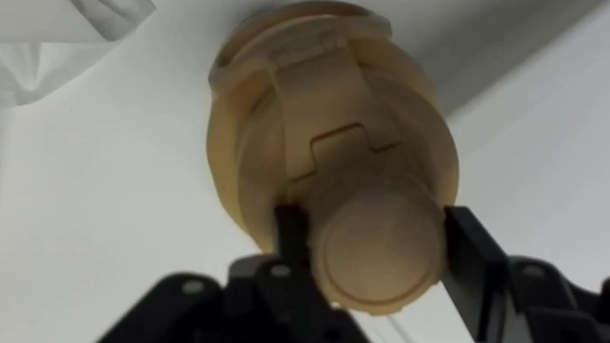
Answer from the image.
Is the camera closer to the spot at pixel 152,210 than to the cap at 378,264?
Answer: no
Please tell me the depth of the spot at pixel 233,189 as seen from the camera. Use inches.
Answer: 7.6 in
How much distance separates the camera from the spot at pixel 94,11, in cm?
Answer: 34.9 cm
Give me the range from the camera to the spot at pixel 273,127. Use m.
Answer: 0.168 m
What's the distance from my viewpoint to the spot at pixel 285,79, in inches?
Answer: 6.6 in
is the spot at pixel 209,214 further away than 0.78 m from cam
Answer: no
